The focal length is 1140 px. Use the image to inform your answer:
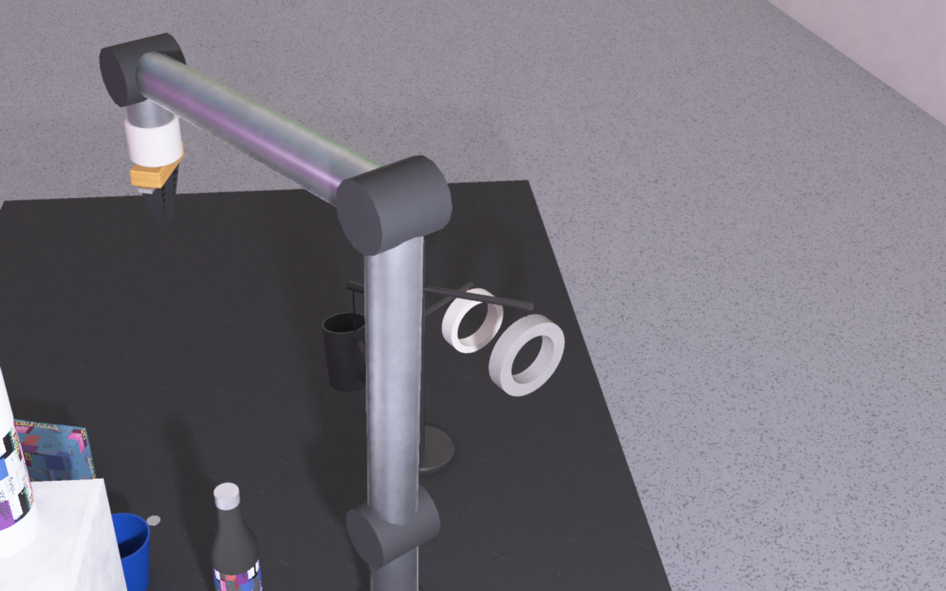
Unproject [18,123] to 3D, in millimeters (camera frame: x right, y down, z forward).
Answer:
(-1730, -654, 4353)

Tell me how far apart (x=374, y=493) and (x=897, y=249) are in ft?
9.38

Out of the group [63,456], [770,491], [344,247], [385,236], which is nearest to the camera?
[385,236]

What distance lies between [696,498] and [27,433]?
163.9cm

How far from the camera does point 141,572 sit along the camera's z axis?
153.1 centimetres

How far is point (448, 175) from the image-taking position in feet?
13.43

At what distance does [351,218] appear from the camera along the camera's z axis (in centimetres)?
113.4

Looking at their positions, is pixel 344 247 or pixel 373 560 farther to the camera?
pixel 344 247

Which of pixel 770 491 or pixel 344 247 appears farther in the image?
pixel 770 491

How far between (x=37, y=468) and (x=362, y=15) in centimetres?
404.6

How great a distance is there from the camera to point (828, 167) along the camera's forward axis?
13.842 feet

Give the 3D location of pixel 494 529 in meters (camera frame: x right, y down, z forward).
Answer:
(0.032, 0.343, 1.676)

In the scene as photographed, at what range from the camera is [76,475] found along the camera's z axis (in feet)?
5.51

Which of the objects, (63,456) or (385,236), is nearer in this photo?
(385,236)

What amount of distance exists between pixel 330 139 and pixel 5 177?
3.16m

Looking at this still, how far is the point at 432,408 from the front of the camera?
1.90 meters

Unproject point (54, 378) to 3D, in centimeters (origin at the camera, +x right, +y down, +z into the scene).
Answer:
(-71.0, 14.1, 194.1)

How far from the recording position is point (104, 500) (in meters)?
1.37

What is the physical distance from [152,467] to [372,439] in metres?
0.61

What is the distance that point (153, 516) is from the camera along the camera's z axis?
66.04 inches

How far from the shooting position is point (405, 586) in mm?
1437

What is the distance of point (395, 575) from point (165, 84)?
671 millimetres

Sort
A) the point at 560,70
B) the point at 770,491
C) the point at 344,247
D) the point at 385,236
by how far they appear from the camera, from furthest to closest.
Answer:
the point at 560,70
the point at 770,491
the point at 344,247
the point at 385,236
